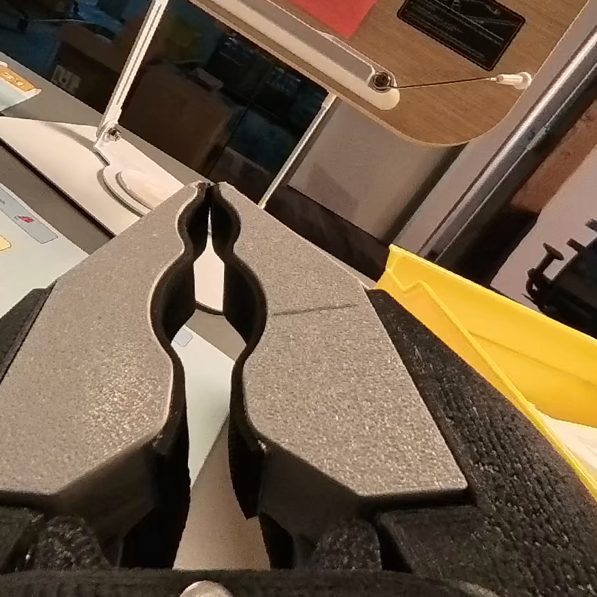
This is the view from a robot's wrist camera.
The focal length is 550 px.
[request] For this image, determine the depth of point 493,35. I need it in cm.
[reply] Approximately 35.3 centimetres.
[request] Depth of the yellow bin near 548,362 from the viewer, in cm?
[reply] Approximately 35.2 centimetres.
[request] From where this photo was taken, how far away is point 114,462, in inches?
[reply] Approximately 2.7 inches.
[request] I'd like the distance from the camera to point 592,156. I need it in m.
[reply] Approximately 4.510 metres.
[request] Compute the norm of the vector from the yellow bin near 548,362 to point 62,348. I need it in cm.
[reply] Approximately 32.4 centimetres.
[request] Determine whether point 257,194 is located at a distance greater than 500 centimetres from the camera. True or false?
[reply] False.
